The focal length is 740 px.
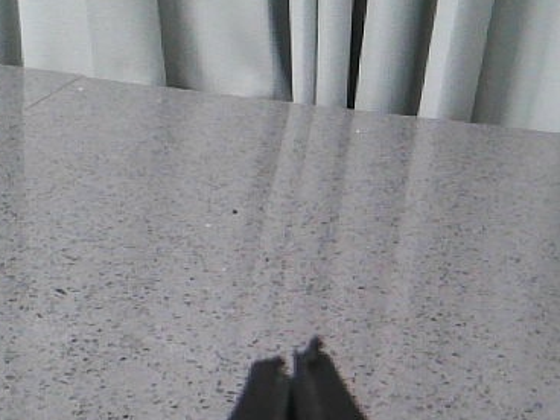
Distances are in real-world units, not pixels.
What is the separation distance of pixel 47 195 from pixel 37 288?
0.110m

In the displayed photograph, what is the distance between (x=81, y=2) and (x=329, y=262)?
40.5 cm

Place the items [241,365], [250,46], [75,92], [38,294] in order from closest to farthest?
[241,365]
[38,294]
[75,92]
[250,46]

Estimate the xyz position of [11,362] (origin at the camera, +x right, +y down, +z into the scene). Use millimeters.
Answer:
(-98, 56, 278)

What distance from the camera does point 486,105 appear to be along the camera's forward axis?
67.3cm

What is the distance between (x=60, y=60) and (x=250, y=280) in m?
0.420

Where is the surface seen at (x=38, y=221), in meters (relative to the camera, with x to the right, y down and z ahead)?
(-0.125, 0.006, 0.391)

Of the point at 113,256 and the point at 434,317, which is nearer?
the point at 434,317

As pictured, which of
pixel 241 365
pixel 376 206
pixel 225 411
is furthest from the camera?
pixel 376 206

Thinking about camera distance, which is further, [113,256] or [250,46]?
[250,46]

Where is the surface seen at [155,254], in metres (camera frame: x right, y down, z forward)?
(-0.061, 0.022, 0.366)

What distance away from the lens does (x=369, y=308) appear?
0.335 meters

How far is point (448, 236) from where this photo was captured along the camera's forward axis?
41.6 centimetres

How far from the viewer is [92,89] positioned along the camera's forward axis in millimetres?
641

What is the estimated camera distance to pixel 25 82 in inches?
25.05

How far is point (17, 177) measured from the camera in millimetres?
445

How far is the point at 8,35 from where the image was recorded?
27.51 inches

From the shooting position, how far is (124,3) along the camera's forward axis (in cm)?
65.5

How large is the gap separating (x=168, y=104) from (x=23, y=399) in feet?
1.280

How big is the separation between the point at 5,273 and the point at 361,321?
160 mm

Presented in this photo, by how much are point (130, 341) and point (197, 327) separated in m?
0.028

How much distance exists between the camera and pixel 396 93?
66.0cm
